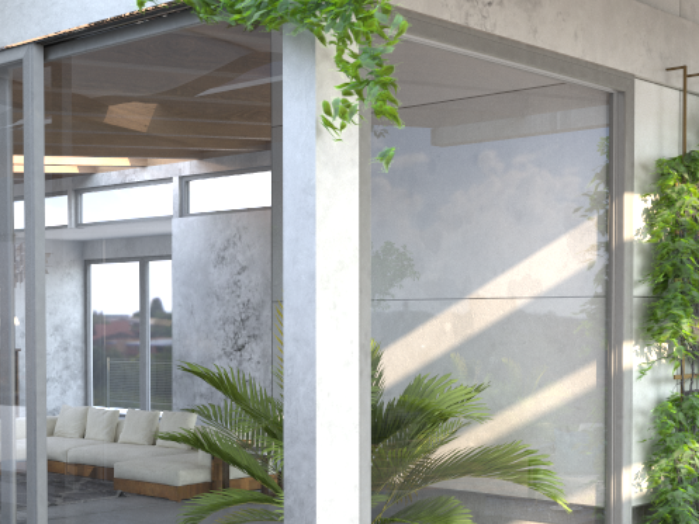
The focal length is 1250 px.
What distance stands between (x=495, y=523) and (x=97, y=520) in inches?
62.3

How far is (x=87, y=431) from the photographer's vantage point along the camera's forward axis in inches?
196

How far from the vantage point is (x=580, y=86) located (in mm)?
5304

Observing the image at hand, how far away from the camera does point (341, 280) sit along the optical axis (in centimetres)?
410

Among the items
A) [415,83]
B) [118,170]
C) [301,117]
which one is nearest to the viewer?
[301,117]

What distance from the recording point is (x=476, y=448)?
470 centimetres

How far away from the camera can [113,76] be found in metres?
4.92

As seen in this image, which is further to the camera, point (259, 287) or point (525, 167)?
point (525, 167)

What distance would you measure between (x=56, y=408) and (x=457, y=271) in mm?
1776

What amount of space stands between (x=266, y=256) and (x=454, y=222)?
0.77 m

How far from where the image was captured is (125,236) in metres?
4.84

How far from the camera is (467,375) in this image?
4.68m

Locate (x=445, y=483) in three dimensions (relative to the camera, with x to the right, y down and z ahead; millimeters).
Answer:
(353, 820, 4558)

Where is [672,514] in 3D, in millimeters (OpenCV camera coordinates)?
(1451, 1134, 5521)

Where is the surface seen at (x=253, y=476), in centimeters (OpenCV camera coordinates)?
(-33, 75, 432)

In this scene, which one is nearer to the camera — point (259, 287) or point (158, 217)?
point (259, 287)

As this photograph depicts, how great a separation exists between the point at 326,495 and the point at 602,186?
2121 millimetres

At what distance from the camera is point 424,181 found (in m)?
4.52

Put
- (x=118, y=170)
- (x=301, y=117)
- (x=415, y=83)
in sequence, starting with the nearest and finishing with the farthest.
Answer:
(x=301, y=117) < (x=415, y=83) < (x=118, y=170)

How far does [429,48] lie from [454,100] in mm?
224

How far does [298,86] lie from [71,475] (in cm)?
199

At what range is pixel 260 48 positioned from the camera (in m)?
4.36

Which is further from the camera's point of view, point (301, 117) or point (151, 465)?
point (151, 465)
